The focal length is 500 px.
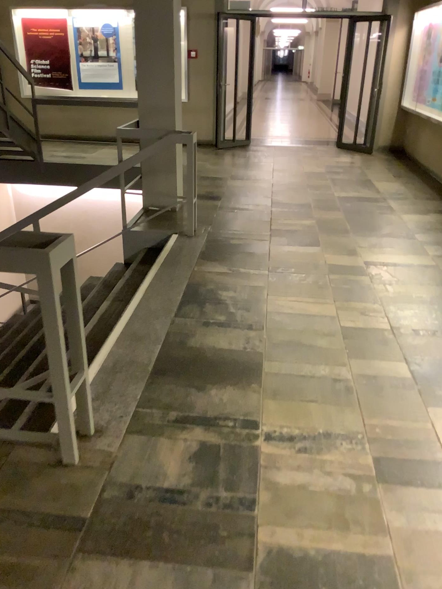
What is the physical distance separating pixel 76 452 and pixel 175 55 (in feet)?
12.9

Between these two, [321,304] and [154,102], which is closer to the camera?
[321,304]

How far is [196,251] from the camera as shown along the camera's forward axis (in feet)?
13.7

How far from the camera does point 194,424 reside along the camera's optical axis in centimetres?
221

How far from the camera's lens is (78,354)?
2013 millimetres

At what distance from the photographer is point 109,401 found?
234 centimetres

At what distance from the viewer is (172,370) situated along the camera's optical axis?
2.58 meters

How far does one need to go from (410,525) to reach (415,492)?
165 mm

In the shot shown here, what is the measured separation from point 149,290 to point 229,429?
1511 millimetres

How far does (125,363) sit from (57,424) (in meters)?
0.67

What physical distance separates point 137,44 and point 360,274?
10.2 feet

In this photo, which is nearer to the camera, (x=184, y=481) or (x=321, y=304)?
(x=184, y=481)

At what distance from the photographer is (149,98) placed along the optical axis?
16.1ft

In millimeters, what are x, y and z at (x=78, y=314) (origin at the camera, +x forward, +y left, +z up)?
(1869, 534, -75)

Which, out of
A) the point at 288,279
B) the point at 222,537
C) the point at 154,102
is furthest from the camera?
the point at 154,102

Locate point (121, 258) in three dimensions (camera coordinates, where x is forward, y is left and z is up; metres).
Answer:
(4.60, 0.92, 0.34)

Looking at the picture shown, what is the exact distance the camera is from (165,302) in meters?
3.29

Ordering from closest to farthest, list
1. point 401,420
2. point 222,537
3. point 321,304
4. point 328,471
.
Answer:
point 222,537, point 328,471, point 401,420, point 321,304

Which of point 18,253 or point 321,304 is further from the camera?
point 321,304

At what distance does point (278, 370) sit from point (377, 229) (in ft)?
8.81

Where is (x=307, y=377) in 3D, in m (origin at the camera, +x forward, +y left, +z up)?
(2.55, -0.44, -0.43)

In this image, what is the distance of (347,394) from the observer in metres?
2.43

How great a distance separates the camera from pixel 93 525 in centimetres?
171
